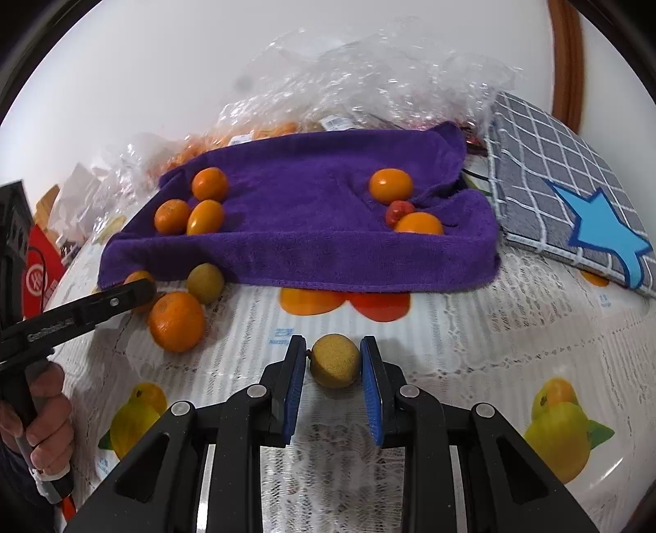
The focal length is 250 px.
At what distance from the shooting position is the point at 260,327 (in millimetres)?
148

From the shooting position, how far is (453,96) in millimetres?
230

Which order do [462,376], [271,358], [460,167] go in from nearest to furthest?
[462,376] → [271,358] → [460,167]

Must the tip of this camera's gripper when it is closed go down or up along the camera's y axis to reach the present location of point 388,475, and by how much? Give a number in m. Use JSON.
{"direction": "down", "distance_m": 0.050}

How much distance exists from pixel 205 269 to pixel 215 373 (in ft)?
0.23

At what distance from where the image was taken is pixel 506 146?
197 millimetres

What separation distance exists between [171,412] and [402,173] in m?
0.21

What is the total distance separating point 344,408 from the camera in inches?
4.31

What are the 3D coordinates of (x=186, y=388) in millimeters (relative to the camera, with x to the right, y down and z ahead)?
(-87, 65, 123)

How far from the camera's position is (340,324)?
0.14 meters

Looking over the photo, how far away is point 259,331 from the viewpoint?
0.15 metres

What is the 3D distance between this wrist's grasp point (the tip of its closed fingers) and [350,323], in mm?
19

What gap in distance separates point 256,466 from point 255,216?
20.6 centimetres

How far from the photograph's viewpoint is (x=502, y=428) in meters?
0.05

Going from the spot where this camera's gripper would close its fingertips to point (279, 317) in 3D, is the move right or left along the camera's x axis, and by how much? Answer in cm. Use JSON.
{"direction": "left", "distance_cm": 3.4}

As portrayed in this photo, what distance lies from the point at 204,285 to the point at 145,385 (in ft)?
0.27

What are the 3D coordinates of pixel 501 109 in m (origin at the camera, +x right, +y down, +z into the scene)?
(0.226, -0.228, 0.223)

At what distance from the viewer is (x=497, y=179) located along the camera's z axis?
193 millimetres

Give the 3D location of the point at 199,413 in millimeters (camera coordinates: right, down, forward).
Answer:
(-45, 46, 68)

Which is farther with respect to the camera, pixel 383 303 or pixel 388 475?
pixel 383 303

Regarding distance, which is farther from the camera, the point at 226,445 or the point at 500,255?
the point at 500,255

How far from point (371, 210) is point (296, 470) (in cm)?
18.1

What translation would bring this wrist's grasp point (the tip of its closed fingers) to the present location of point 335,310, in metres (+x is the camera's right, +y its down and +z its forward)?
(0.000, -0.018, 0.020)

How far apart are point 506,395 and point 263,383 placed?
117 mm

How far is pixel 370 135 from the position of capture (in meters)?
0.26

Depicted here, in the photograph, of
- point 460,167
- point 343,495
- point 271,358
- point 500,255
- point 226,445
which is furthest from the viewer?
point 460,167

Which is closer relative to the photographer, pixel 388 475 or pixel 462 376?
pixel 388 475
